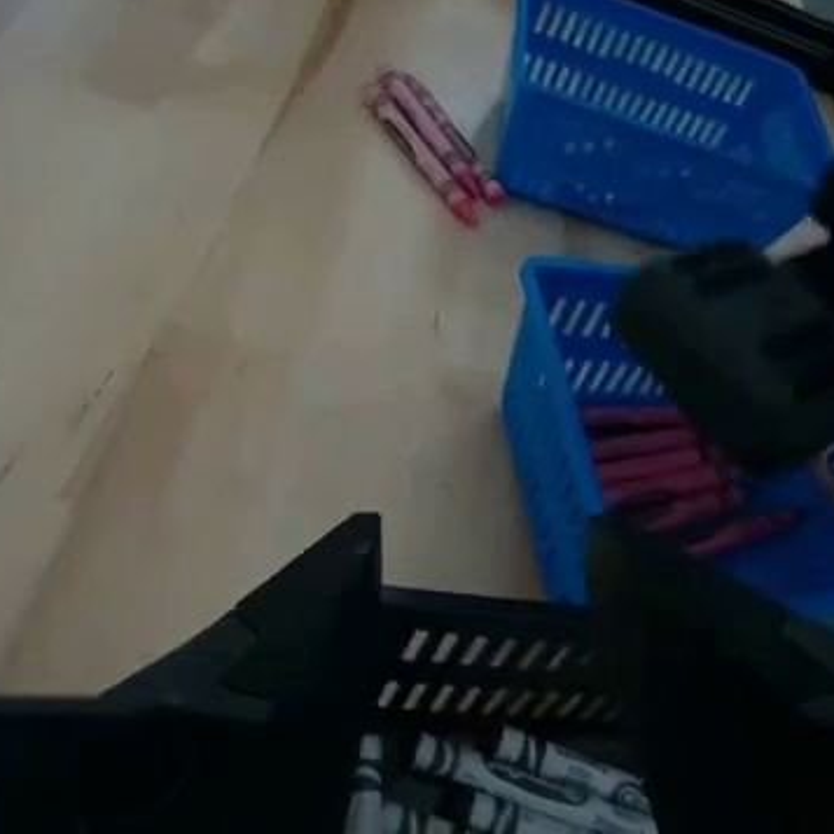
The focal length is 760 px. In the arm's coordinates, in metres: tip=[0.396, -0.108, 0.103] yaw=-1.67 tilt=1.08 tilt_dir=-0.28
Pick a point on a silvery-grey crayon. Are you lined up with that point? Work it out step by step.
Silvery-grey crayon: at (559, 800)
Where the gripper would land if lowered straight down: (333, 760)
Gap right in the image ~ 0.056 m
Gap up in the image ~ -0.006 m
Image right, in the arm's axes = (cos(yaw), sin(yaw)) = (cos(-1.67), sin(-1.67)) = (-0.099, -0.995)
Image up, in the arm's axes = (-sin(yaw), cos(yaw)) = (0.995, -0.099)
Move = gap right * image right + gap up * image up = 0.056 * (-0.099, -0.995) + (-0.006) * (0.995, -0.099) = (-0.012, -0.055) m
New position = tip + move = (0.396, -0.108) + (-0.012, -0.055) = (0.384, -0.163) m
Length of the move = sqrt((-0.012)**2 + (-0.055)**2) = 0.056 m
Lined up (within 0.02 m)? 0.056 >= 0.02, so no
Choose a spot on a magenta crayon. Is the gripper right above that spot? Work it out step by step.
Magenta crayon: at (377, 99)
Where the gripper would land if lowered straight down: (333, 760)
Gap right in the image ~ -0.006 m (measured in the arm's xy plane; from this camera angle, the point appears right of the landing spot)
Gap up in the image ~ 0.285 m
Image right, in the arm's axes = (cos(yaw), sin(yaw)) = (cos(-1.67), sin(-1.67)) = (-0.099, -0.995)
Image up, in the arm's axes = (-sin(yaw), cos(yaw)) = (0.995, -0.099)
Move = gap right * image right + gap up * image up = -0.006 * (-0.099, -0.995) + 0.285 * (0.995, -0.099) = (0.284, -0.022) m
New position = tip + move = (0.396, -0.108) + (0.284, -0.022) = (0.680, -0.130) m
Length of the move = sqrt(0.284**2 + (-0.022)**2) = 0.285 m
Lined up (within 0.02 m)? 0.285 >= 0.02, so no
